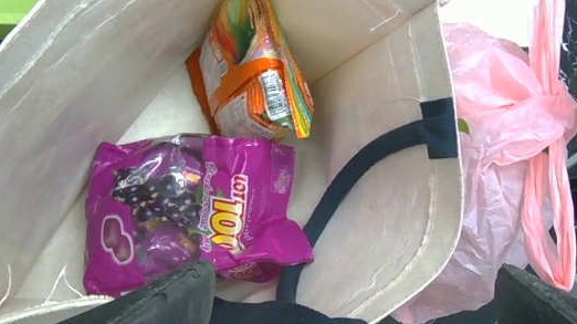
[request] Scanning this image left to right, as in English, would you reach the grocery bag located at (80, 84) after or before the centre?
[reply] Before
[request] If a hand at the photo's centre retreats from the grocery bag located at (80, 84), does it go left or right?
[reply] Right
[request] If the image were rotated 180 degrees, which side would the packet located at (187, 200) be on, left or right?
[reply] Right
